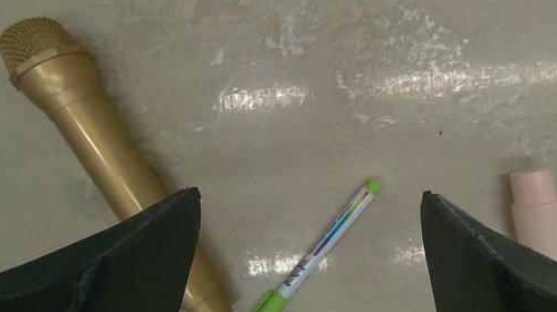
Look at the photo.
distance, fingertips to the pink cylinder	18cm
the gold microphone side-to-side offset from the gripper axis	14cm to the left
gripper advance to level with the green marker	5cm
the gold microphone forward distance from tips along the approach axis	8cm
